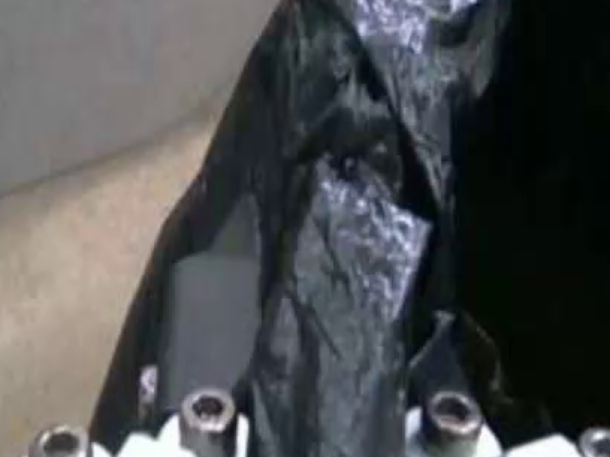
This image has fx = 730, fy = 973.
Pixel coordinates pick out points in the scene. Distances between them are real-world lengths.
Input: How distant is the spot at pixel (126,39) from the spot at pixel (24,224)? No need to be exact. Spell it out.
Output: Fourteen centimetres
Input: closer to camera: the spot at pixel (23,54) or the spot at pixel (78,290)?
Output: The spot at pixel (23,54)
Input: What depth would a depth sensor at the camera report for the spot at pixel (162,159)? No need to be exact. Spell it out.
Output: Seventy-two centimetres
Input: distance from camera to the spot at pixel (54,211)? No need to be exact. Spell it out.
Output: Sixty-one centimetres
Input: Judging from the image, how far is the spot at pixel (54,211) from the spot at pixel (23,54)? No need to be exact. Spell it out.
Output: Fourteen centimetres
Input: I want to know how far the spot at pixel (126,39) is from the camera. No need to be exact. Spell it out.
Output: Fifty-nine centimetres
